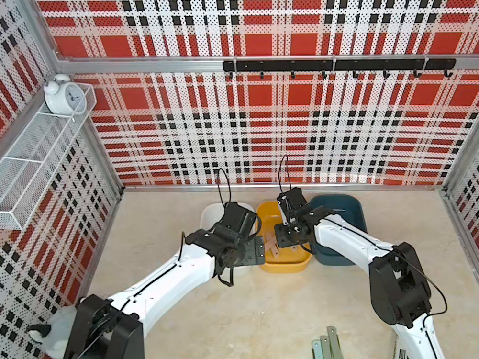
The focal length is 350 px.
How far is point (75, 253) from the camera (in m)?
1.027
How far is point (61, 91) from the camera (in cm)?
80.9
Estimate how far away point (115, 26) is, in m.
0.859
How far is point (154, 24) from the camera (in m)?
0.852
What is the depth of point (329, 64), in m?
0.909
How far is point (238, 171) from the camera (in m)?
1.258
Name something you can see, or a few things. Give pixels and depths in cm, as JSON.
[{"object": "white alarm clock", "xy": [62, 96], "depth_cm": 81.0}, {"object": "black hook rail", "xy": [323, 65], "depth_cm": 90.6}, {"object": "white wire mesh shelf", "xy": [13, 186], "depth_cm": 71.8}]
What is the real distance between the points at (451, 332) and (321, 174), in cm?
65.1
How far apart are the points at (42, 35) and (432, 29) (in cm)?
94.7
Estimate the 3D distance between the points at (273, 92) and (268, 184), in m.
0.372
